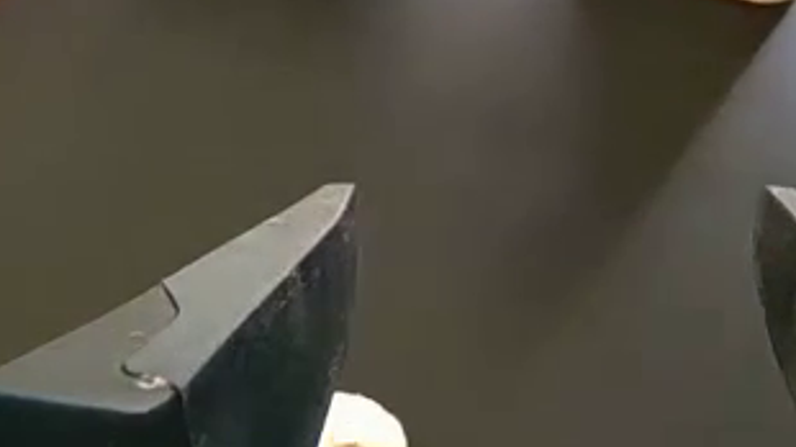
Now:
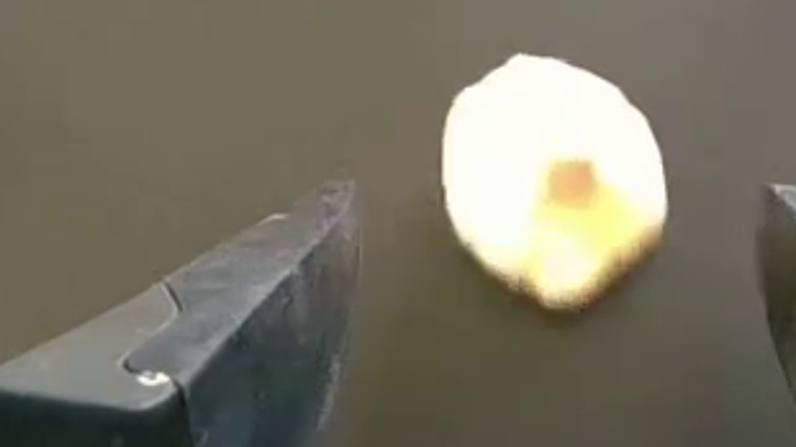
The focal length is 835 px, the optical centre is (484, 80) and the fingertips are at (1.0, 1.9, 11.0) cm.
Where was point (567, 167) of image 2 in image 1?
out of view
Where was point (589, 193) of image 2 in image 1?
out of view
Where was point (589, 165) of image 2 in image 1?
[356, 446]
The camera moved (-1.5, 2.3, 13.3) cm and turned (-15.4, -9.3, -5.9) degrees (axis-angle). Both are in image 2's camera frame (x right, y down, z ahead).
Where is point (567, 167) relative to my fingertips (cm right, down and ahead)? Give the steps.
Same point in image 1: out of view, so can't triangulate
Depth by eye ≈ 13.1 cm
Right of the camera = (x − centre x) × depth ÷ focal length = (567 − 484) × 13.1 ÷ 835 = 1.3 cm
Down from the camera = (y − centre y) × depth ÷ focal length = (167 − 80) × 13.1 ÷ 835 = 1.4 cm
From the fingertips = (right, down, depth) − fingertips = (1.3, 1.4, 13.1) − (1.0, 1.9, 11.0) = (0.3, -0.5, 2.1) cm
Between the fingers? no
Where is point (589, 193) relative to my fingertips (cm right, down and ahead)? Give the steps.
Same point in image 1: out of view, so can't triangulate
Depth by eye ≈ 13.1 cm
Right of the camera = (x − centre x) × depth ÷ focal length = (589 − 484) × 13.1 ÷ 835 = 1.6 cm
Down from the camera = (y − centre y) × depth ÷ focal length = (193 − 80) × 13.1 ÷ 835 = 1.8 cm
From the fingertips = (right, down, depth) − fingertips = (1.6, 1.8, 13.1) − (1.0, 1.9, 11.0) = (0.6, -0.1, 2.1) cm
Between the fingers? no
